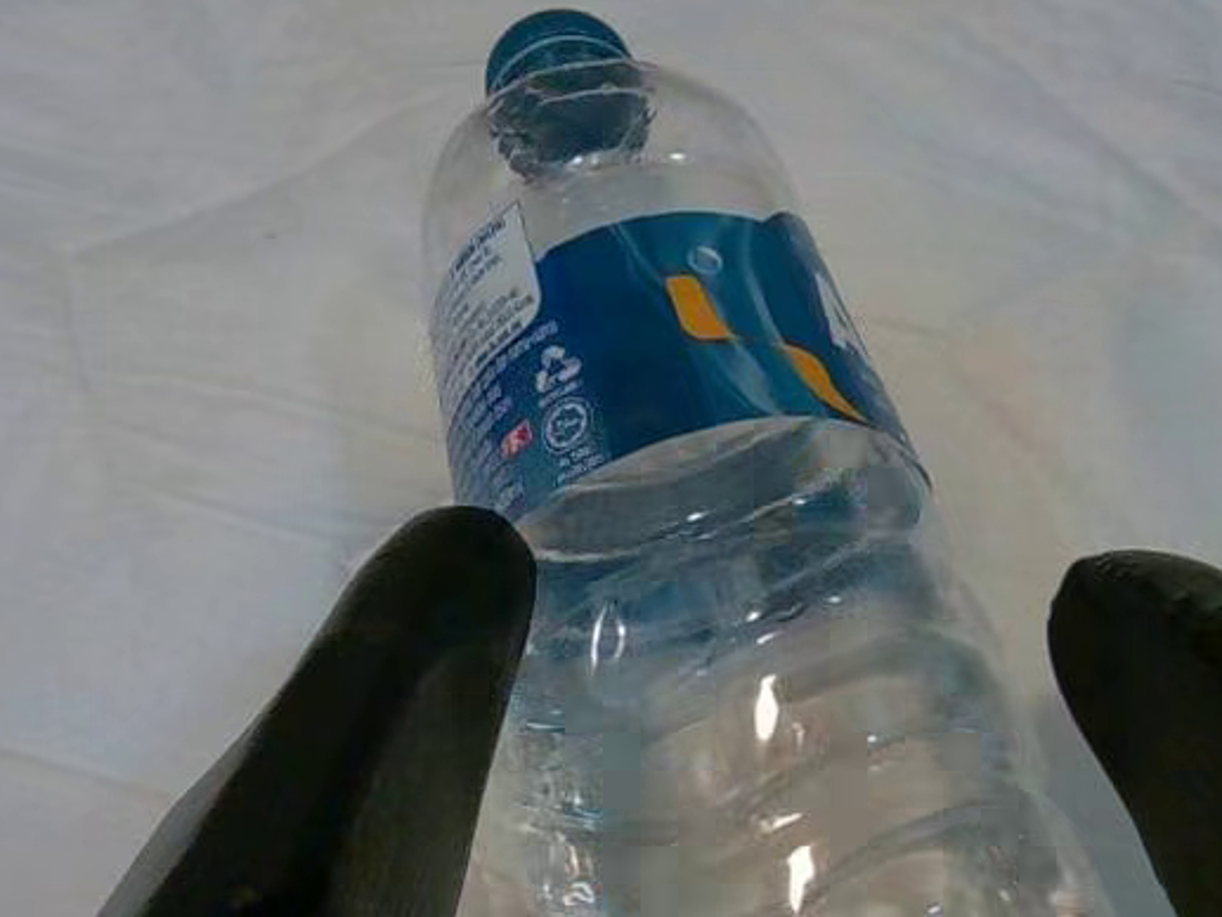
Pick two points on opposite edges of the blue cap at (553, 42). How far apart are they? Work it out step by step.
Actual size ~ 2.1 cm
Edges: (489, 60), (607, 28)
Size in pixels = sqrt((607 - 489)**2 + (60 - 28)**2) = 122 px
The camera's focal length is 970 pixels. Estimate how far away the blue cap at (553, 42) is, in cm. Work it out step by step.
Depth = focal length * actual size / size in pixels = 970 * 2.1 / 122 = 16.7 cm
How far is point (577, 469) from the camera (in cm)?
11.6
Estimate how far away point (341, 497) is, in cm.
16.1
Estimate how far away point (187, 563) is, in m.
0.153
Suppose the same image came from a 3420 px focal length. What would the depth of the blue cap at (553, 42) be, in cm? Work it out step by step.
Depth = focal length * actual size / size in pixels = 3420 * 2.1 / 122 = 58.9 cm
